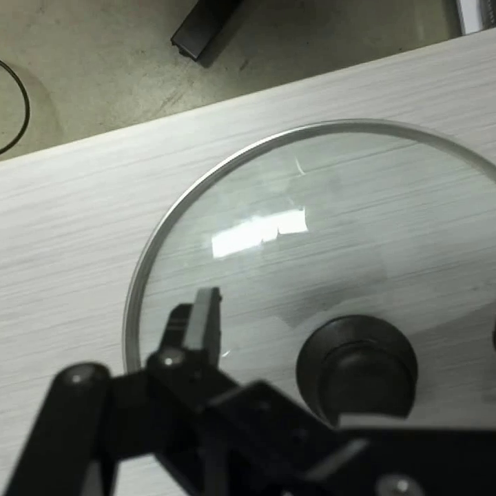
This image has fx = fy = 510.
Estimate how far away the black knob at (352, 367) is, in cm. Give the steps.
True size ≈ 5.9 cm
Opposite edges: (295, 373), (417, 362)
Size in pixels = √((417 − 295)² + (373 − 362)²) = 122 px
Distance = focal length × true size ÷ size in pixels = 510 × 5.9 ÷ 122 = 24.7 cm
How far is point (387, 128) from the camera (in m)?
0.26
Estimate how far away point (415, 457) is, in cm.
8.8
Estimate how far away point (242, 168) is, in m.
0.27
